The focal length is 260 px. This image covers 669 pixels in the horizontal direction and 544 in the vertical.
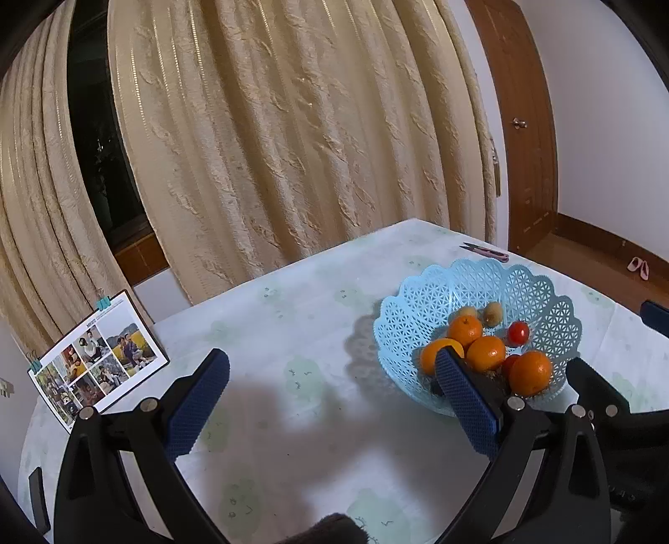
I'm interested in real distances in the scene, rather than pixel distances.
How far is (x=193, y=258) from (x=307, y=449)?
0.599m

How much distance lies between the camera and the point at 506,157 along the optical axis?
3.544ft

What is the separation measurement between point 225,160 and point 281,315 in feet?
1.248

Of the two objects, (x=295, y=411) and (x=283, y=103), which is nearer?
(x=295, y=411)

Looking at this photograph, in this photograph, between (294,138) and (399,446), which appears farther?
(294,138)

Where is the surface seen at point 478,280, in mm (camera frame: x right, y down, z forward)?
(185, 5, 286)

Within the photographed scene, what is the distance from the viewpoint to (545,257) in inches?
56.21

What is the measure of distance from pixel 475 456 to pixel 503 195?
4.755 ft

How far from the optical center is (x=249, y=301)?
450mm

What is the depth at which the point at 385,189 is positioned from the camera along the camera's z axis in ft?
2.638

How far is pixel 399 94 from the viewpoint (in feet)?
2.136

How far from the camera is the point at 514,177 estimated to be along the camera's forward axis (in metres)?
1.171

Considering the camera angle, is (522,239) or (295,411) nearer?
(295,411)

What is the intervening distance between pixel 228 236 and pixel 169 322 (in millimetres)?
269

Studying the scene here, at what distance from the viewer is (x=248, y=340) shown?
360mm

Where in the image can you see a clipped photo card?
(98, 360)

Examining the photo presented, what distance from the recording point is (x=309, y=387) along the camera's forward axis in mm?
265

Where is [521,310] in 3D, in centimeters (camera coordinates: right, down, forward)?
(22.2, 4.0, 24.0)

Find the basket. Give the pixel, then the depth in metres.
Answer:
(544, 293), 0.215 metres
